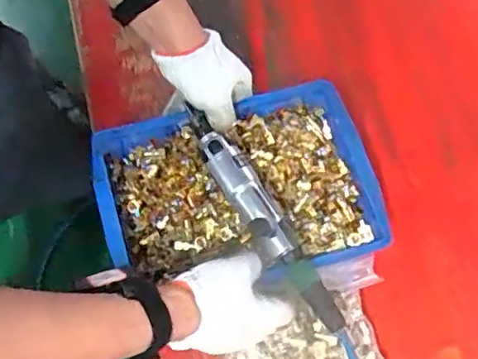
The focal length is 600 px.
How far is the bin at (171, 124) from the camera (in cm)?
69.0
